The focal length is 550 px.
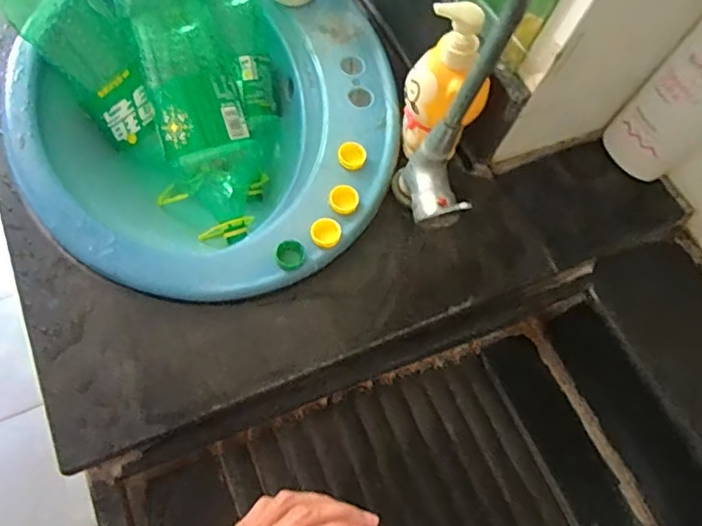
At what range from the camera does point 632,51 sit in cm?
58.8

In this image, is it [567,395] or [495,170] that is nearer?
[495,170]

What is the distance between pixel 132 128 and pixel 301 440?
1.357ft

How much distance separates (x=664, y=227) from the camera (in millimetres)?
688

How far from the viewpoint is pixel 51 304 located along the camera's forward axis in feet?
1.694

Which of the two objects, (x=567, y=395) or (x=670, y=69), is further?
(x=567, y=395)

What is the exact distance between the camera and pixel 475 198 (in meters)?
0.643

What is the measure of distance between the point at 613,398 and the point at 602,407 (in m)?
0.020

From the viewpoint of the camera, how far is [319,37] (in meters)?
0.707

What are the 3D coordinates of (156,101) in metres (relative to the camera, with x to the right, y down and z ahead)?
(-0.214, -0.176, 0.576)

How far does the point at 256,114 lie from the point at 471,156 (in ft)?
0.878

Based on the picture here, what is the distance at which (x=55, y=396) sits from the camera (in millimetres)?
486

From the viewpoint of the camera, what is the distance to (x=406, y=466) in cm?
64.3

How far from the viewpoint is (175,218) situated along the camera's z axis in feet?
2.346

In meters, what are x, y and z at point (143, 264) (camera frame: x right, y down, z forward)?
(-0.211, 0.001, 0.534)

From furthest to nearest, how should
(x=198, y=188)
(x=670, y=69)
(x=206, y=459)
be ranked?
(x=198, y=188)
(x=670, y=69)
(x=206, y=459)

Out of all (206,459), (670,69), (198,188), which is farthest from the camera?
(198,188)

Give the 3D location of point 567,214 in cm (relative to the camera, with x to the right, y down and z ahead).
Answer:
(24.0, -5.5, 64.9)

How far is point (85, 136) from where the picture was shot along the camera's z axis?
650 millimetres

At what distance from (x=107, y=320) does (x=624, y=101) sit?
2.053 feet

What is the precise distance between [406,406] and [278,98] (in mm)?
420

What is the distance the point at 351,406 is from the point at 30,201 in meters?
0.425

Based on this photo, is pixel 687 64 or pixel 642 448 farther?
pixel 642 448
